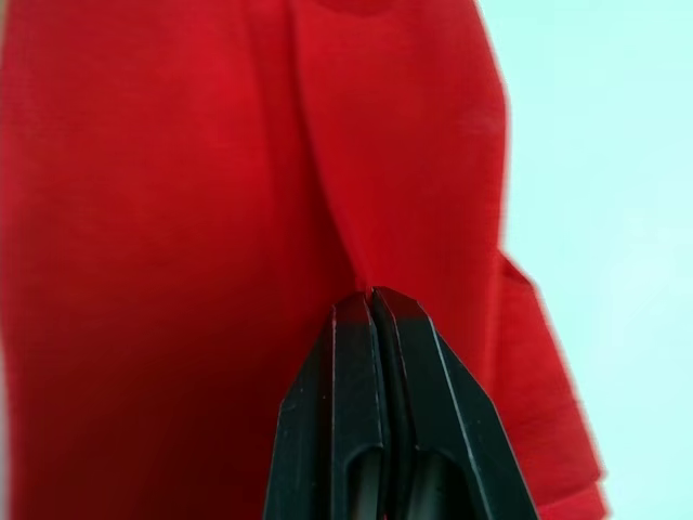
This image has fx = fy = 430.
Can you estimate how far the point at <261, 27> is from the point at <430, 372>? (in inches) Roughly is fine.
=> 4
Depth to the point at <332, 72>, please. (in inches) Roughly is fine.
=> 4
Work out how far the point at <465, 402> is from the point at <330, 51>. (in inches) Roughly is fine.
=> 4
From this vantage point, how far off is the point at <262, 262>? (in inches) Roughly is fine.
=> 4
Is the point at <350, 373> nearer the camera than the point at <261, 27>, or is it the reverse?
=> point at <350, 373>
How far into the scene is the point at <330, 51>, counting from the camera? (in inches) Roughly is fine.
=> 5
I'm wondering how far the point at <350, 373> is from the point at <332, 72>. (in inches) Roughly is fine.
=> 3
